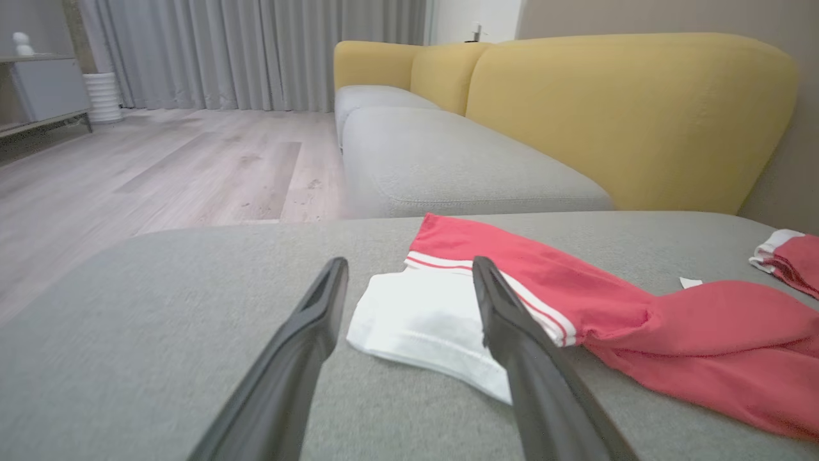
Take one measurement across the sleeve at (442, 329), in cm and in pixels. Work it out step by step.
Real size ≈ 7.8 cm
Edges: (428, 369), (462, 274)
Size in the image = √((462 − 428)² + (369 − 274)²) = 101 px
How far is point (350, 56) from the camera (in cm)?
247.4
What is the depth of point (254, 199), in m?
1.327
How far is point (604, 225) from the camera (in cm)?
44.1
